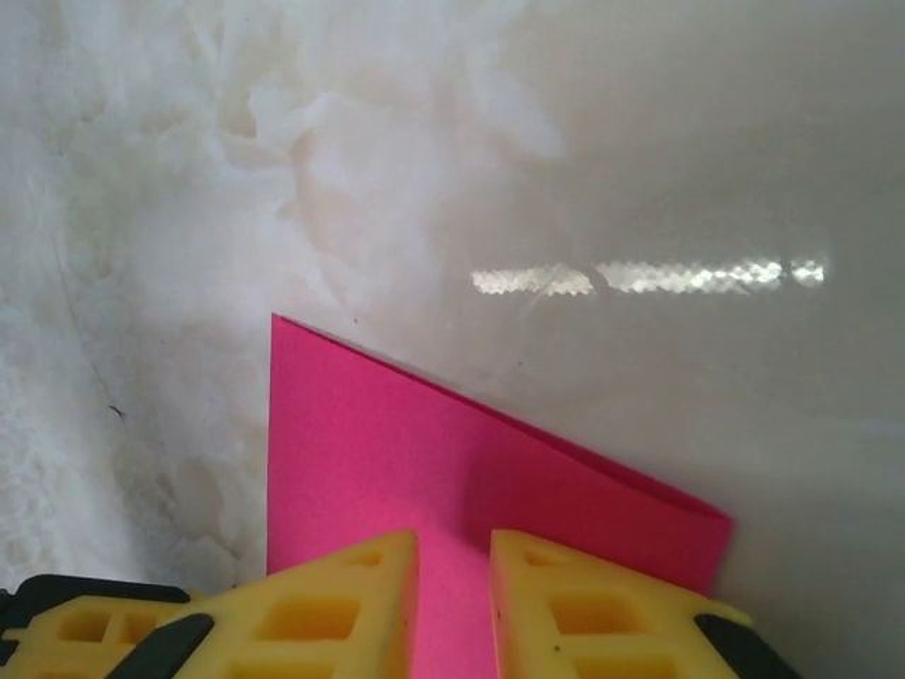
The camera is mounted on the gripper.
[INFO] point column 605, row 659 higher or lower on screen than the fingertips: lower
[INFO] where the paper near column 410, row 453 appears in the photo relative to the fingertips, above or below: above
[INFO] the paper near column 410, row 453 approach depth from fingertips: 15 millimeters
